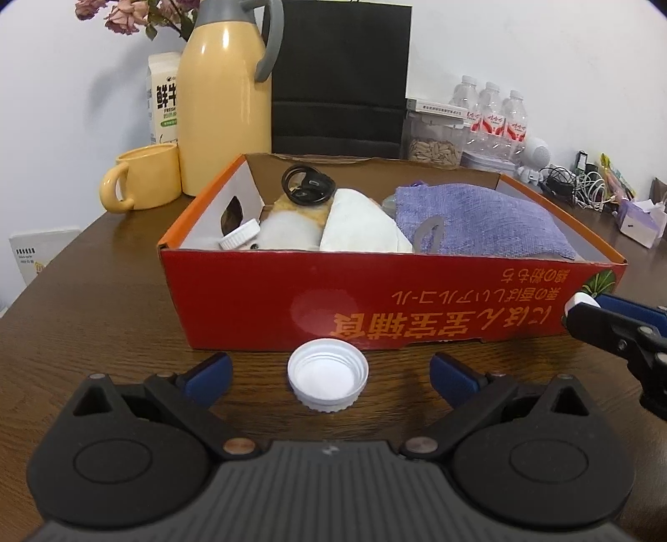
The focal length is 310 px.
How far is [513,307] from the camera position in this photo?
0.171m

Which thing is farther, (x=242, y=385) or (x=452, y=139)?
(x=452, y=139)

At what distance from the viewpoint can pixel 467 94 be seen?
0.526 m

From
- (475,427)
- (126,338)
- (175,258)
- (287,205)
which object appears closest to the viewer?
(475,427)

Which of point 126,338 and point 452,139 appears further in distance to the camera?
point 452,139

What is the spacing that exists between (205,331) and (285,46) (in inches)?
19.13

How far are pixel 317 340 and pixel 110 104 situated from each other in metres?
0.746

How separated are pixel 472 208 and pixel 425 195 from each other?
43 mm

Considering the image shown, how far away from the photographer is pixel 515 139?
1.794 ft

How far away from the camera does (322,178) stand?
0.794 ft

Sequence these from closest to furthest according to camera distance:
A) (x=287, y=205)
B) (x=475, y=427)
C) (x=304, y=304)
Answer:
1. (x=475, y=427)
2. (x=304, y=304)
3. (x=287, y=205)

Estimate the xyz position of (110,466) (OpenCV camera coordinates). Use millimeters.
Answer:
(-45, 38, 42)

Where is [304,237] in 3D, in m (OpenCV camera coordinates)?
(-0.018, -0.027, 0.201)

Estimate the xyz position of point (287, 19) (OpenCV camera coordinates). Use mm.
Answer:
(-73, -435, 384)

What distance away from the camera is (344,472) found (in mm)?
51

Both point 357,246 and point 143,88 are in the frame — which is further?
point 143,88

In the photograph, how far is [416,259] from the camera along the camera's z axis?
14.3 centimetres

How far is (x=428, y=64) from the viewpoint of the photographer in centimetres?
51.4

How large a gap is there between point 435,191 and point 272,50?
26.2 centimetres

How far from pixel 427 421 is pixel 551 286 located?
11.6 cm

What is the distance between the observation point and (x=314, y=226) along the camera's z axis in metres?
0.216

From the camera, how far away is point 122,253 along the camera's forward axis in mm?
270

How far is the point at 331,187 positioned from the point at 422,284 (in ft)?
0.376
